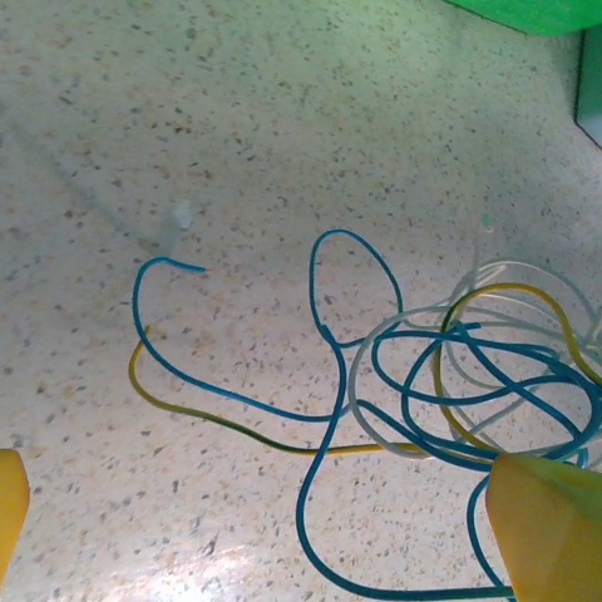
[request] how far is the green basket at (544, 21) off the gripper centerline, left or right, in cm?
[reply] right by 16.9 centimetres
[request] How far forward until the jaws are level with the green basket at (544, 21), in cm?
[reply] about 26.4 centimetres
